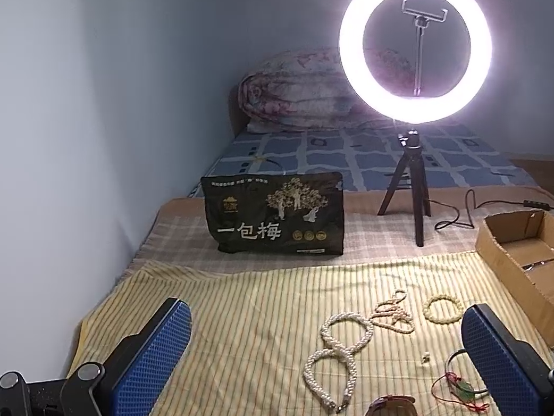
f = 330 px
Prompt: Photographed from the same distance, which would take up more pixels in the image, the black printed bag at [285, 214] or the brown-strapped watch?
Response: The black printed bag

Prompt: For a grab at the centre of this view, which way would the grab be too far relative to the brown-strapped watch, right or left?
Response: Left

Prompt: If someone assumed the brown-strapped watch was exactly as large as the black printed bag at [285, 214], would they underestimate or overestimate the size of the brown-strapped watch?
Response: Overestimate

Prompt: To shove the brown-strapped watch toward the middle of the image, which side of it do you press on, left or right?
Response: Right

